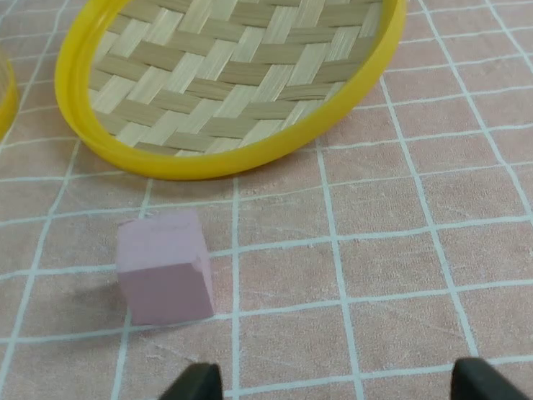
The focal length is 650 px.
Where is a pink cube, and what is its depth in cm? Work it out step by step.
Position in the image: (164, 261)
Endpoints: (154, 216), (172, 323)
Size in the image = sqrt((172 - 154)**2 + (323 - 216)**2) = 109 px
Actual size ~ 4.8 cm
Distance from the camera = focal length * actual size / size in the image = 650 * 4.8 / 109 = 28.6 cm
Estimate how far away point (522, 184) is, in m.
0.34
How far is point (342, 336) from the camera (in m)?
0.28
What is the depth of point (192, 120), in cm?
39.3
